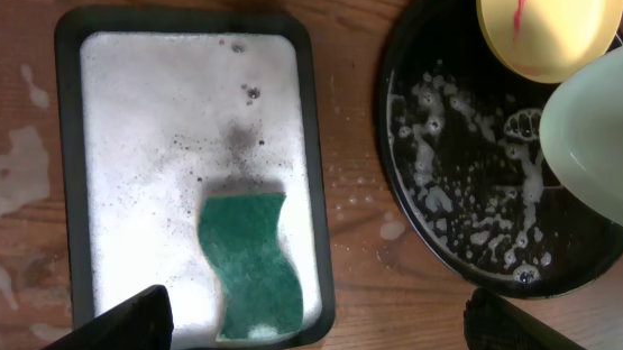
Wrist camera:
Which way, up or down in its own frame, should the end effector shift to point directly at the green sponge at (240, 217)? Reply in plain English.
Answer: It's down in the gripper's frame.
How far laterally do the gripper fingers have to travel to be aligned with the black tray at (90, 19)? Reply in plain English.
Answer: 17.4 centimeters left, approximately.
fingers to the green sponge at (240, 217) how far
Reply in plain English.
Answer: About 19.9 centimeters.
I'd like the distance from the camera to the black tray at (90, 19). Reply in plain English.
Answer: About 27.3 centimeters from the camera.
